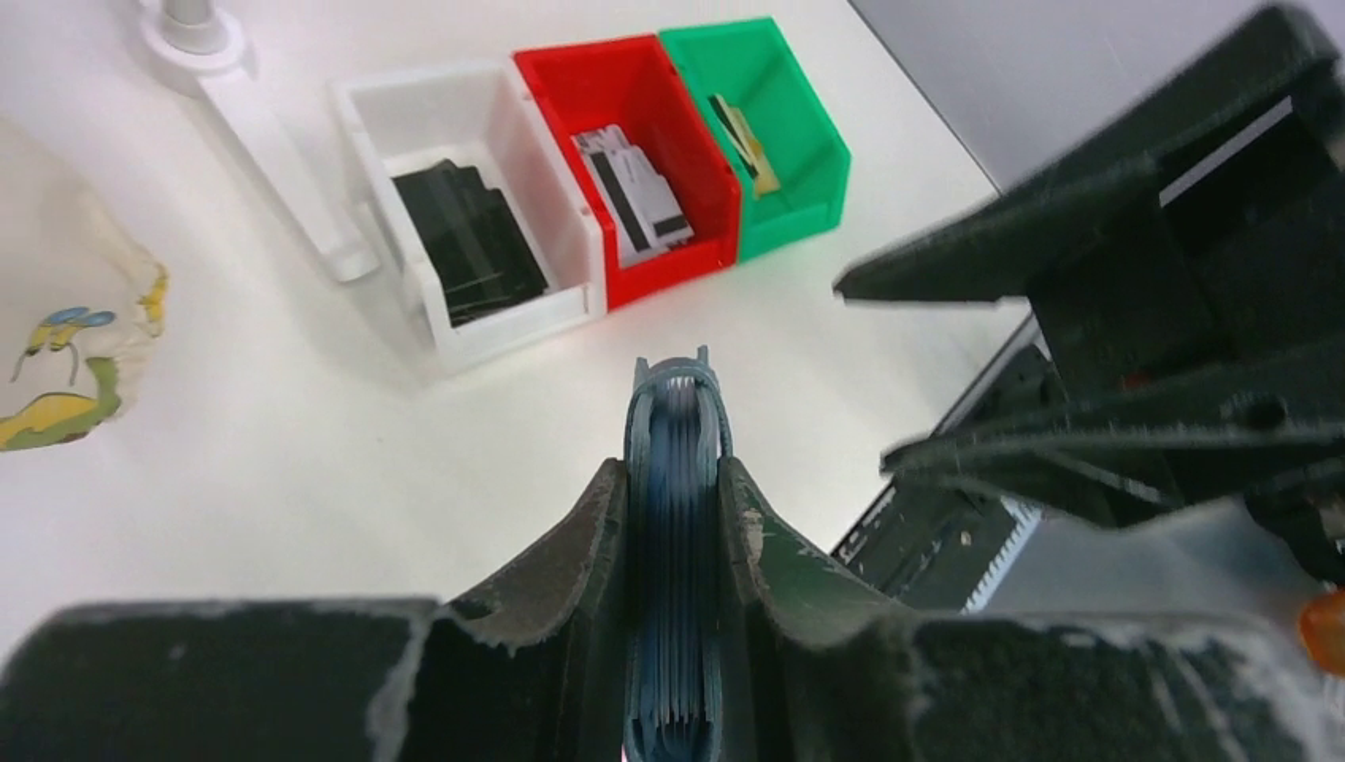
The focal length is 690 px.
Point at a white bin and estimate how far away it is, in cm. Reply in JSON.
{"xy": [455, 111], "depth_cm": 47.4}
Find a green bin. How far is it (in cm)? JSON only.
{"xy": [735, 59], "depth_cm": 58.0}
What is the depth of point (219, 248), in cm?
42.1
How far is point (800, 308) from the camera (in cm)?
59.5
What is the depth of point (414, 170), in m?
0.48
